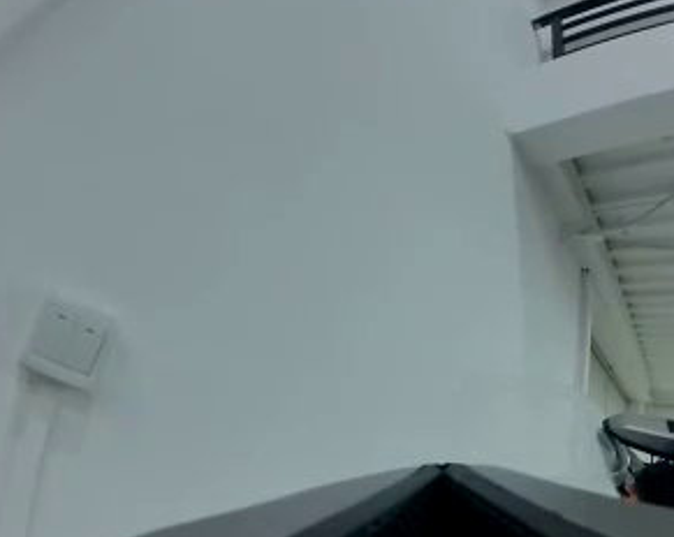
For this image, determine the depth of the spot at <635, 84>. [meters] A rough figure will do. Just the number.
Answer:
0.84
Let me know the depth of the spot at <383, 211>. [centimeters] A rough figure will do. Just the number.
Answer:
71
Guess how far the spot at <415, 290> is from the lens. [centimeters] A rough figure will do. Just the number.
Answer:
74
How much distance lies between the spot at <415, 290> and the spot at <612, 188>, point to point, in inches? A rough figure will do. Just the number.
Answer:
58
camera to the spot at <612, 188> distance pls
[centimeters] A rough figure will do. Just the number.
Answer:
142
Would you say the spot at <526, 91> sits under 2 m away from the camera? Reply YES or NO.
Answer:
YES.
